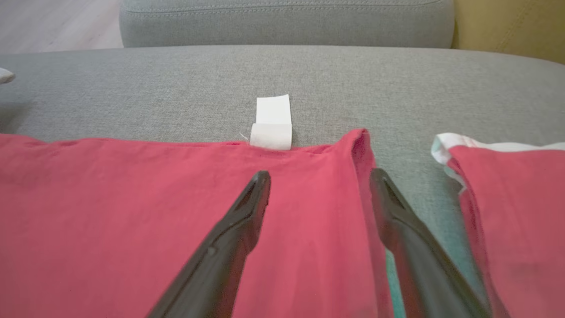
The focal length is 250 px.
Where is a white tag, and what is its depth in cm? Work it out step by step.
Position in the image: (270, 135)
Endpoints: (255, 122), (291, 122)
Size in pixels = 291 - 255 = 36 px
Actual size ≈ 2.5 cm
Distance from the camera = focal length * actual size / size in pixels = 250 * 2.5 / 36 = 17.4 cm
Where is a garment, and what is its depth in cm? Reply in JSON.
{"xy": [112, 204], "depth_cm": 13.4}
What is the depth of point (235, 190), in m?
0.140
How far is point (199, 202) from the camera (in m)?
0.135
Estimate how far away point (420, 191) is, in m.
0.146
